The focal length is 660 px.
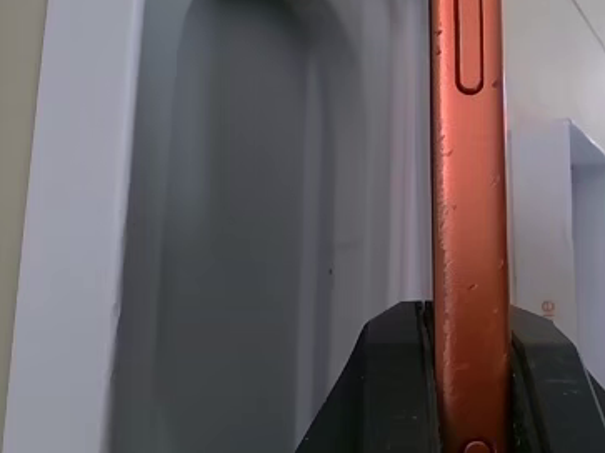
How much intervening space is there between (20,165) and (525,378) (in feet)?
0.254

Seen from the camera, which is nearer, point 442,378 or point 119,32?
point 442,378

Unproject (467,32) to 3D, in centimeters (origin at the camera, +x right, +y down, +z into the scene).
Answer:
(1.9, -2.2, 7.5)

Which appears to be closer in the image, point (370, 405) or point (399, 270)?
point (370, 405)

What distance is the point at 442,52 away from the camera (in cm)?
7.6

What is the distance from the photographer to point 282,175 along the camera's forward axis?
5.75 inches

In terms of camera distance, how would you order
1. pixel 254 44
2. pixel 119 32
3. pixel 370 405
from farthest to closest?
pixel 254 44
pixel 119 32
pixel 370 405

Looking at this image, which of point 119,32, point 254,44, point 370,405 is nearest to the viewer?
point 370,405

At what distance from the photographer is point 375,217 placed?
173mm

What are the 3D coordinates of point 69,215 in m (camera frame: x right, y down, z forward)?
(-0.031, -0.001, 0.093)

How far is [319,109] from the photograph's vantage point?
0.519 feet

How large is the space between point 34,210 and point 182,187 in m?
0.027

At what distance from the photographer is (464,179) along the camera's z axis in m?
0.073

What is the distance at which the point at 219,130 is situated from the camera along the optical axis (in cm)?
13.0

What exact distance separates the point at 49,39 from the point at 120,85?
0.021 metres

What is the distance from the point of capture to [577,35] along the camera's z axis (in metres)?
0.383

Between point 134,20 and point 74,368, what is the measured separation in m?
0.046

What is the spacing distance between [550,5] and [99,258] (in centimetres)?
32.0

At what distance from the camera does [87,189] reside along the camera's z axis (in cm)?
9.2

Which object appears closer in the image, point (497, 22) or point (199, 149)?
point (497, 22)

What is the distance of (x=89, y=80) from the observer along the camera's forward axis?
0.096 m

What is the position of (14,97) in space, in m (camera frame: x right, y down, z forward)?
(-0.041, -0.019, 0.102)

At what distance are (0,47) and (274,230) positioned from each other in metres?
0.061
